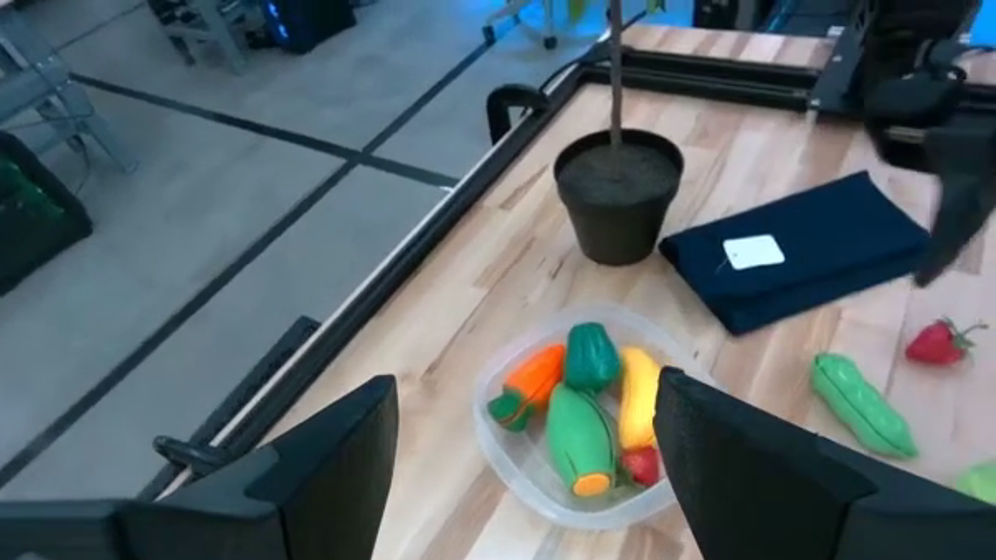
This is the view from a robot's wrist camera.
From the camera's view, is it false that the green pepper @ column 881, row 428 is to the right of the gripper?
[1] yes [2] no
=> [2]
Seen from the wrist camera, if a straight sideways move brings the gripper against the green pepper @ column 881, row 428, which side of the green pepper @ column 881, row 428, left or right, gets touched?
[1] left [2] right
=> [1]
